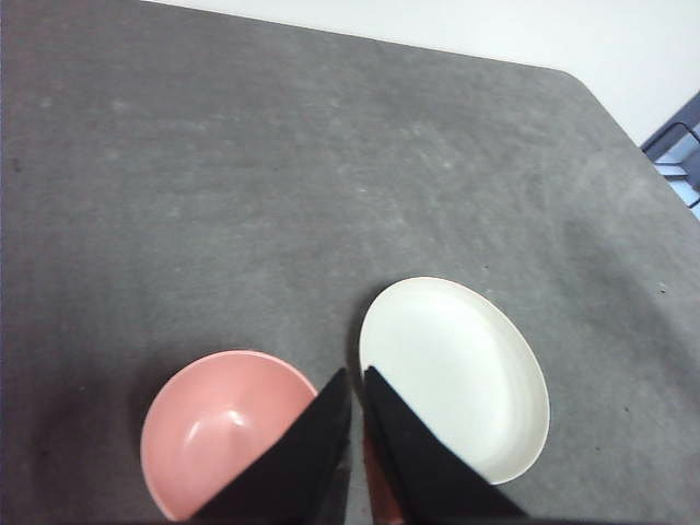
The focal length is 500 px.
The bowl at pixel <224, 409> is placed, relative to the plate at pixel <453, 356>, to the left in this shot.
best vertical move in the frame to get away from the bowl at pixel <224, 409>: up
